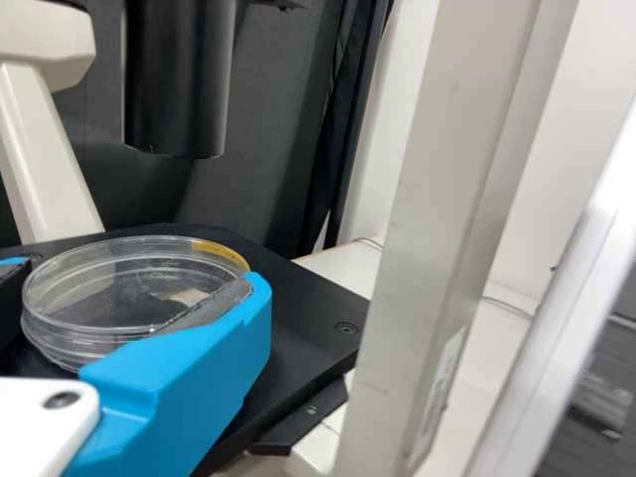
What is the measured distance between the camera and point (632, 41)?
1.448 ft
